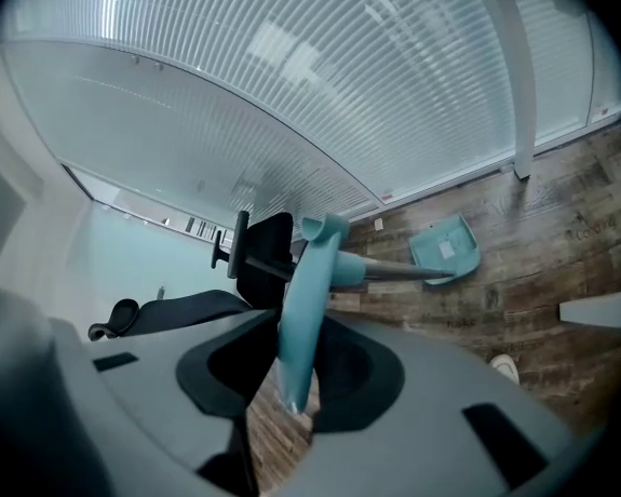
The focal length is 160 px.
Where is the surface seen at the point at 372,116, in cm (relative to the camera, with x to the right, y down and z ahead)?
(19.4, -39.1, 38.7)

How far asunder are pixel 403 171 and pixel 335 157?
289 mm

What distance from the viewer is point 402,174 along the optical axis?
59.3cm

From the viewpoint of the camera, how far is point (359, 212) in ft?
2.91

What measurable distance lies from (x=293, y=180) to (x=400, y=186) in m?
0.49

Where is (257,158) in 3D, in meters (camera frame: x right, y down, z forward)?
(-0.215, -0.369, 0.588)

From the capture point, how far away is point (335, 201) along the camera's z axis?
83.8 centimetres

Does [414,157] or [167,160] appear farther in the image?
[167,160]

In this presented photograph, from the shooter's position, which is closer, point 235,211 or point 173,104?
point 173,104

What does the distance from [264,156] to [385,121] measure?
0.46 meters

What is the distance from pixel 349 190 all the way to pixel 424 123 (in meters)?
0.43

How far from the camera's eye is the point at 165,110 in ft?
1.10

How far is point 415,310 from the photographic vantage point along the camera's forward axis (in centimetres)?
57.2

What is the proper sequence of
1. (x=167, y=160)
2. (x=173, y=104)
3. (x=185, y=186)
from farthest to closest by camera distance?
(x=185, y=186)
(x=167, y=160)
(x=173, y=104)

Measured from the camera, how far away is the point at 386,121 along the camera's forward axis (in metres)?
0.40

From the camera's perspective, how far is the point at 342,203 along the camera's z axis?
0.85 metres

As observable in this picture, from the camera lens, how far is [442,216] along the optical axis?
0.57 meters
